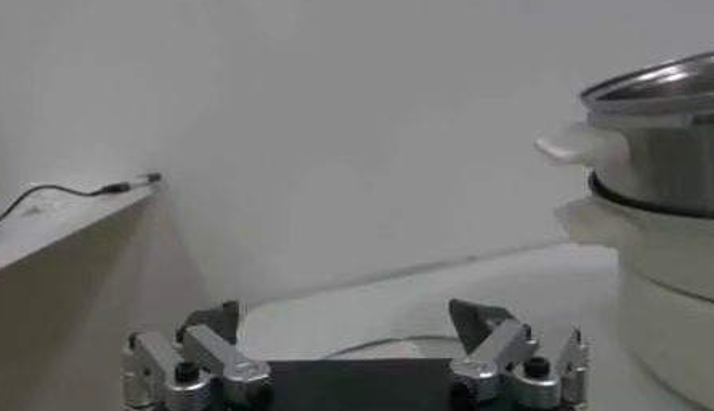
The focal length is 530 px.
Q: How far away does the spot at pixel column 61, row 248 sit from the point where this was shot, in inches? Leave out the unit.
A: 30.2
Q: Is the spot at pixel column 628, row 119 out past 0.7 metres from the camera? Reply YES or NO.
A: NO
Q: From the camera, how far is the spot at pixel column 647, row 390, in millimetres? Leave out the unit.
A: 409
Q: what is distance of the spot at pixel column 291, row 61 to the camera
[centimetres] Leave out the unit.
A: 69.3
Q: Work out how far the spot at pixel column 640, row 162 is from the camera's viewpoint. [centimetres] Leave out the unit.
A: 35.1
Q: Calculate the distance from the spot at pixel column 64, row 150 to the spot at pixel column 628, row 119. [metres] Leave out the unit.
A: 0.713
